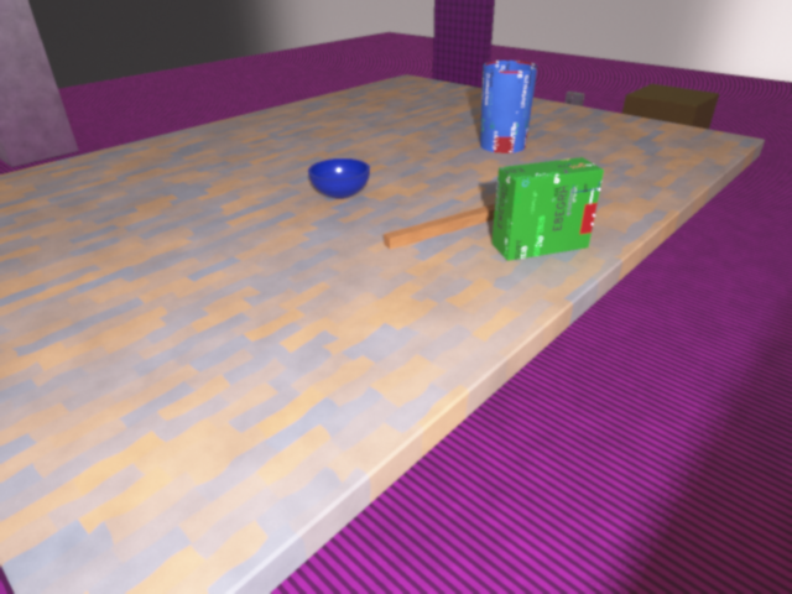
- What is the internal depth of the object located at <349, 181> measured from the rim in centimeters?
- 3.4 cm
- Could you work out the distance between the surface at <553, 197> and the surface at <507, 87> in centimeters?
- 33.3 cm
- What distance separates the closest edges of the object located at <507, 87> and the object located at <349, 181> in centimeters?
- 23.8 cm
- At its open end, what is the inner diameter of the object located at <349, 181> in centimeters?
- 7.4 cm
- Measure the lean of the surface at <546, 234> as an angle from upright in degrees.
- 0°
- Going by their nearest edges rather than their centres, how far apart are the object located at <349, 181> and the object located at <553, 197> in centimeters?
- 19.5 cm
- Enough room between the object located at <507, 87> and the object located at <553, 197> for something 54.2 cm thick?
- Nope
